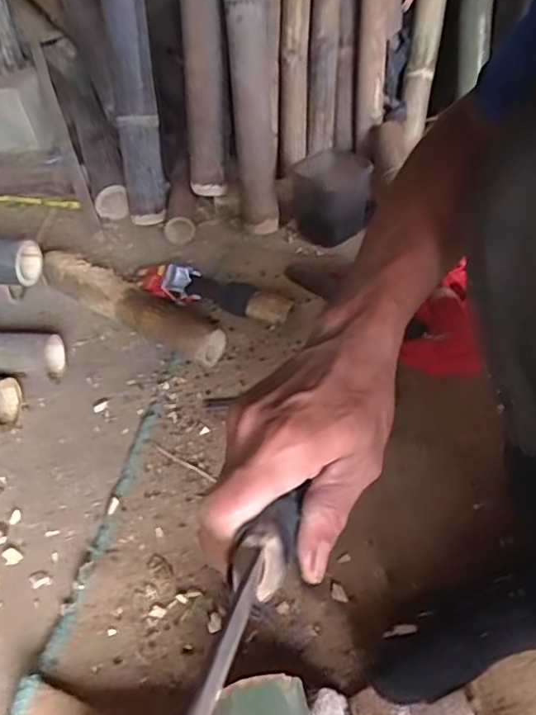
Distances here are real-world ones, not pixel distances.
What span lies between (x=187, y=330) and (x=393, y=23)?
0.78 metres

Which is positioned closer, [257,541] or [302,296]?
[257,541]

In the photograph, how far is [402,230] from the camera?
39.8 cm

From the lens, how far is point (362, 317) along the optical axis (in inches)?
13.93

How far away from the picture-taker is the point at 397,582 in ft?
1.87

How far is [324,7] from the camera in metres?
1.08

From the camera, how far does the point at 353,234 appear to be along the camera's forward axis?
3.297ft

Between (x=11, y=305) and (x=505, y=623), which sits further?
(x=11, y=305)

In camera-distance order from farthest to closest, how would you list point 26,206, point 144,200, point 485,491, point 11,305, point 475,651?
point 26,206 > point 144,200 > point 11,305 > point 485,491 > point 475,651

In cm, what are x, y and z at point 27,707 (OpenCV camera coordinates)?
(-20.4, 29.7, 48.5)

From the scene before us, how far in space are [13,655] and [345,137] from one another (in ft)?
3.32

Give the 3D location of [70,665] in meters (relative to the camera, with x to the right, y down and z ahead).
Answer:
(-0.181, 0.282, 0.524)

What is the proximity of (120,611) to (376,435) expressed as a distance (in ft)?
1.25

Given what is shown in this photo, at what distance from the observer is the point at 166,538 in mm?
618

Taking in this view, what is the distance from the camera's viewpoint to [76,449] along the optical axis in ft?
2.33

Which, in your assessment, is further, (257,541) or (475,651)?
(475,651)

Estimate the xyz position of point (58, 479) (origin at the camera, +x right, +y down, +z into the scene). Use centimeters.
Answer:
(-25.0, 14.5, 68.1)

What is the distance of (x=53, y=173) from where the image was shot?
1.15 metres

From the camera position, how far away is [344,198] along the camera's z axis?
91.8 cm

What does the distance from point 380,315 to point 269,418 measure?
0.10 metres

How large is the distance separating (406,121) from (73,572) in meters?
0.97

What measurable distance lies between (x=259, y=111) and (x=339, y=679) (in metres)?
0.88

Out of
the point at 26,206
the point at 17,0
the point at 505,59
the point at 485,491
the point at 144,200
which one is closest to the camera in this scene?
the point at 505,59
